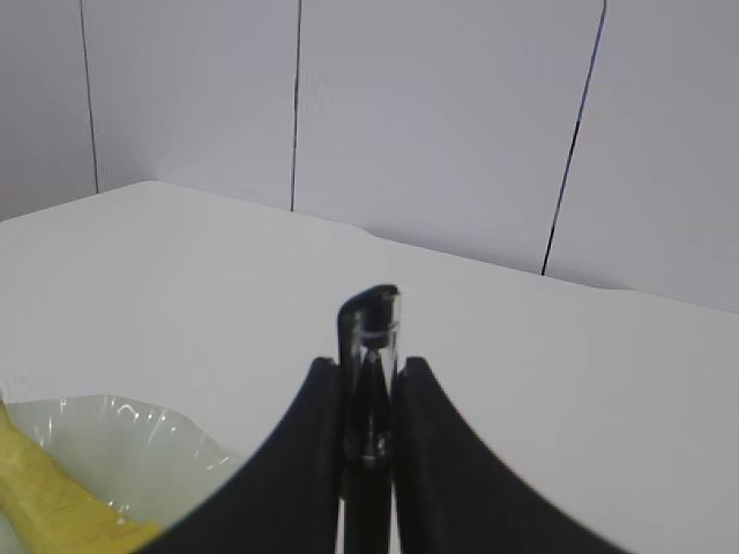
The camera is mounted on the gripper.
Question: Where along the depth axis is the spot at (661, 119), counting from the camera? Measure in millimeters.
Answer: 692 millimeters

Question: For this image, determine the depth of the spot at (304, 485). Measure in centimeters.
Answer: 7 centimeters

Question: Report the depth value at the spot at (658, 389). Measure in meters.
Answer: 0.54 meters

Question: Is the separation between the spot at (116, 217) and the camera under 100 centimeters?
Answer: Yes

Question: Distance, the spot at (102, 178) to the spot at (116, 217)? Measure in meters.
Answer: 0.30 meters

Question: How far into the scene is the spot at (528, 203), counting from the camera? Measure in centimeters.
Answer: 79 centimeters

